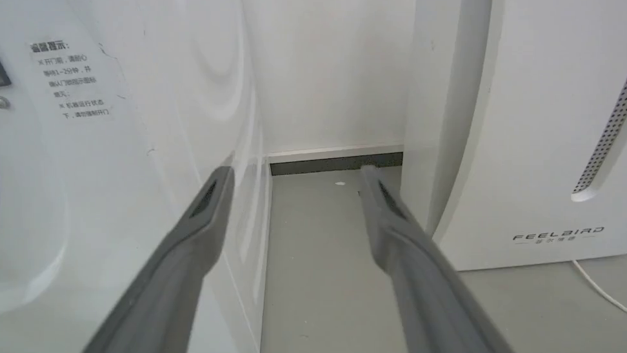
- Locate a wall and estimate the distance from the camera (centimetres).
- (324,58), 68.7 cm
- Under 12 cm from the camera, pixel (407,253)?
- yep
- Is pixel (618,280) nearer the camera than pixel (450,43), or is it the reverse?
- pixel (450,43)
